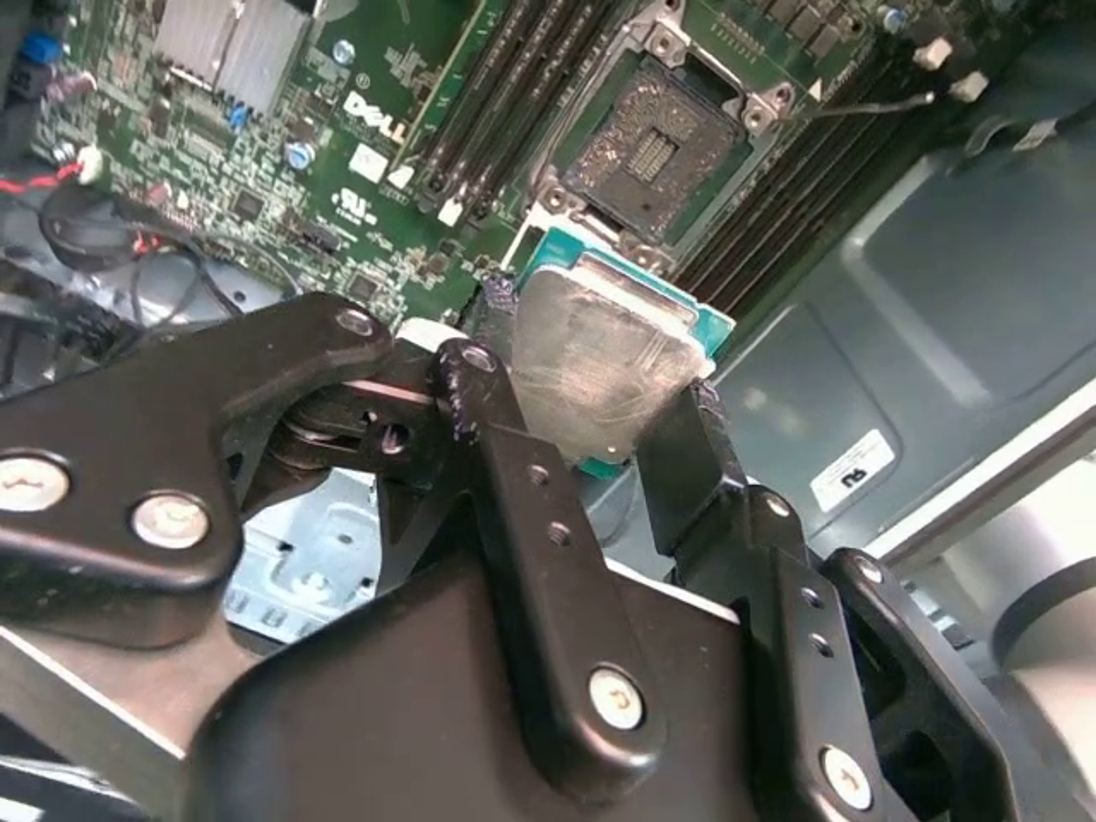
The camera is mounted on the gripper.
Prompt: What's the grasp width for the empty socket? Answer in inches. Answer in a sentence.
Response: To grasp the empty socket, the gripper must open about 1.9 inches.

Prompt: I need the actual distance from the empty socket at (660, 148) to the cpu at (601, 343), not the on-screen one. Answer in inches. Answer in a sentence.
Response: The vector from the empty socket to the cpu has a length of 6.5 inches.

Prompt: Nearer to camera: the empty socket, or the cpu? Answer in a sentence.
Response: Comparing the empty socket and the cpu, the smaller distance from the camera belongs to the cpu.

